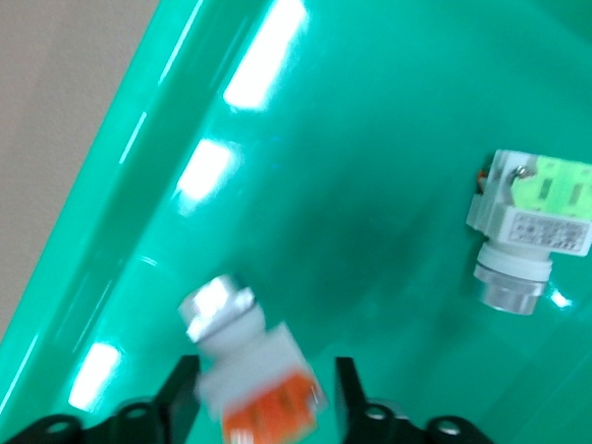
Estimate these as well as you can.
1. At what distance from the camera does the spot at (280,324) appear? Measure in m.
0.185
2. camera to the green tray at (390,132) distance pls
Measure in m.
0.165
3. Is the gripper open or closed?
The gripper is open, with a gap between its two black fingers.
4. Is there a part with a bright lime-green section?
Yes, there is one on the right side.
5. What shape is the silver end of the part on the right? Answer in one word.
Cylindrical
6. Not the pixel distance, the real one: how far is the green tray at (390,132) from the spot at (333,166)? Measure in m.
0.027
